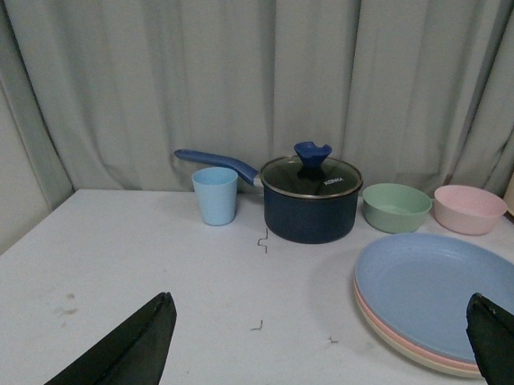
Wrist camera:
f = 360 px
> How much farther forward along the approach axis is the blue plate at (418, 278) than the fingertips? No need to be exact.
31 centimetres
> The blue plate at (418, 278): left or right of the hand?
right
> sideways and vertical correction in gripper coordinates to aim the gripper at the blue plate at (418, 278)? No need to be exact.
18 centimetres right, 25 centimetres down
